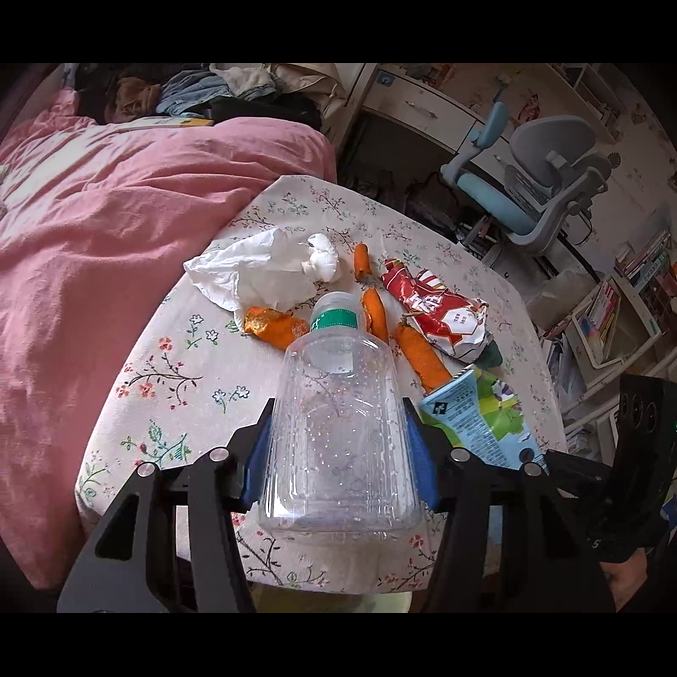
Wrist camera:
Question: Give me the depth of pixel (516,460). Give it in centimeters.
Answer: approx. 11.6 cm

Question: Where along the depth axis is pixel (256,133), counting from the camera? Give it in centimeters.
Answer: approx. 35.1 cm

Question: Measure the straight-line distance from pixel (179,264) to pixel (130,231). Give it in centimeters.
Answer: approx. 5.9 cm

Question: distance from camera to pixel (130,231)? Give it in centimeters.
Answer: approx. 15.5 cm

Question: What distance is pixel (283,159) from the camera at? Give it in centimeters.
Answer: approx. 34.8 cm

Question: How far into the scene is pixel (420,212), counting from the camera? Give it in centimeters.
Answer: approx. 119.4 cm

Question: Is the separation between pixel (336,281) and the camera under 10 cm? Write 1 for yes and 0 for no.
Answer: 0

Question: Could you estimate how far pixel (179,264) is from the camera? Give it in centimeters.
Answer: approx. 18.5 cm

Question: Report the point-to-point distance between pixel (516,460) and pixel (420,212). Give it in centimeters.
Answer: approx. 134.3 cm

